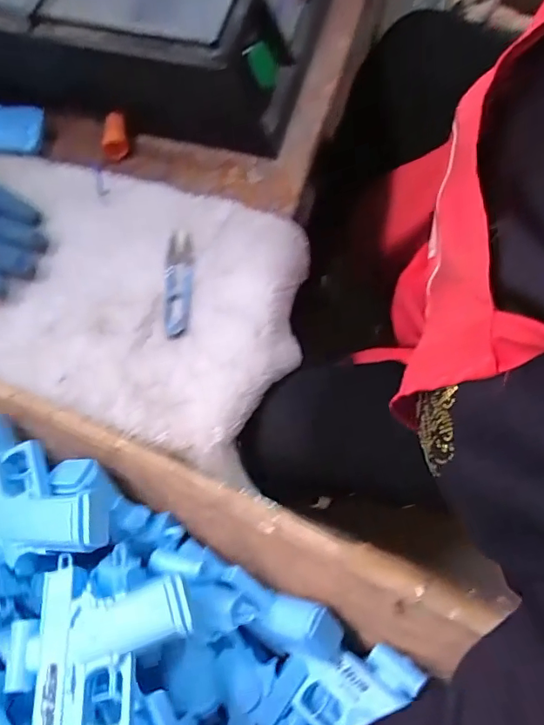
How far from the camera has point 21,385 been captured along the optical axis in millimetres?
396

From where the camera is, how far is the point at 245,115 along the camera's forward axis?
0.485 meters

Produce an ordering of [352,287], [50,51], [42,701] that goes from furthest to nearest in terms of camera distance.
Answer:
[352,287]
[50,51]
[42,701]

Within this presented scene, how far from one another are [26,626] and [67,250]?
312 mm

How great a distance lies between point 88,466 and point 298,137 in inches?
13.94

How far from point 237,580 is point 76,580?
0.405ft

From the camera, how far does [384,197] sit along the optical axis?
833 millimetres

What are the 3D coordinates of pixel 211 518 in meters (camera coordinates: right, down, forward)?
(-0.049, 0.130, 0.388)

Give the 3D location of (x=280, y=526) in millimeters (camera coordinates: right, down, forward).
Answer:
(6, 122, 344)

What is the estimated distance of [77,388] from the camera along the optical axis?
1.300ft

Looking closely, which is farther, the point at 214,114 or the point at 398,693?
the point at 214,114

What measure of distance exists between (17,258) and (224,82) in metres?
0.231

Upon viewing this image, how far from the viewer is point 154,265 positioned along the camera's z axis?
44.3 centimetres

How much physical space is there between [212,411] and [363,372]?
168 millimetres

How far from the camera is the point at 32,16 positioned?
451 millimetres

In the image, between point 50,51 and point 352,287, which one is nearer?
point 50,51

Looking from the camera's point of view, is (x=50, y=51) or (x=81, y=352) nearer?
(x=81, y=352)

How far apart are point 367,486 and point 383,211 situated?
1.781 feet

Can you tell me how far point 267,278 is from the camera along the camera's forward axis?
1.416ft

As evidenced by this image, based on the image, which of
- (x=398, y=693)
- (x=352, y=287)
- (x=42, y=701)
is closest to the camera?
(x=42, y=701)

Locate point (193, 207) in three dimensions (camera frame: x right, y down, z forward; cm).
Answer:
(-7.1, -13.4, 46.3)

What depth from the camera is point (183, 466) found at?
0.366 meters

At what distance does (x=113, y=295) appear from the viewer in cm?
43.3
